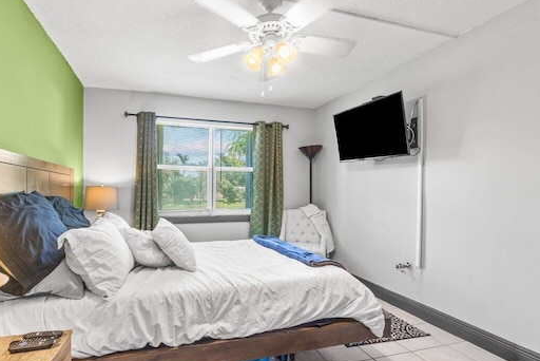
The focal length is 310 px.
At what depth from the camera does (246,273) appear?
6.75 feet

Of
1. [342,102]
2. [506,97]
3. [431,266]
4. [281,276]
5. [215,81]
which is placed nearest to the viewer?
[281,276]

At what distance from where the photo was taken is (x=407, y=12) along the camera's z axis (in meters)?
2.41

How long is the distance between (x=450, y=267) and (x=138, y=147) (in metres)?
3.62

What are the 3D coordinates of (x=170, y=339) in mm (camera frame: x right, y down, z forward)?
(-539, 854, 1595)

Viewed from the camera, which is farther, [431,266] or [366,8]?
[431,266]

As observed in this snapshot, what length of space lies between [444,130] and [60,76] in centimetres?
355

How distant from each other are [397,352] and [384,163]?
1.94 m

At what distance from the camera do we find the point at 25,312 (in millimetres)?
1401

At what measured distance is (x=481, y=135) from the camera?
8.59 feet

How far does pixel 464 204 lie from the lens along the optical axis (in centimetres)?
272

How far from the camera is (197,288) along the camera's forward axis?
176 cm

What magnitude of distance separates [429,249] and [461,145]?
3.20 feet

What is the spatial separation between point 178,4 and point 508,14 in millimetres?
2376

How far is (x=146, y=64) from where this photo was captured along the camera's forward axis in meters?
3.13

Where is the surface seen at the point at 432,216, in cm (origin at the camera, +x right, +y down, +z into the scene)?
(149, 34, 299)

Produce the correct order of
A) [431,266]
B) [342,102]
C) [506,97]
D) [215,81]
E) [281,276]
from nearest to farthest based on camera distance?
[281,276]
[506,97]
[431,266]
[215,81]
[342,102]

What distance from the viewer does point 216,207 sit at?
441 cm

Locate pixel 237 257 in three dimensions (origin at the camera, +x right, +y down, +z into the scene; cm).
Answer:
(-28, 65, 259)

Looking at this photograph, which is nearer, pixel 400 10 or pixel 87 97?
pixel 400 10

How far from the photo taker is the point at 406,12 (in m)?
2.41

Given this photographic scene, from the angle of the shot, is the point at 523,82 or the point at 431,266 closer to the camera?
the point at 523,82

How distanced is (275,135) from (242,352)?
3.29 metres
